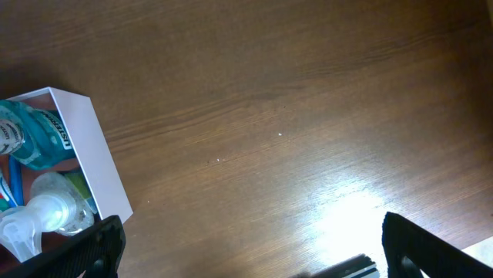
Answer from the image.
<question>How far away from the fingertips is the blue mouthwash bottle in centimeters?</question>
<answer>26</answer>
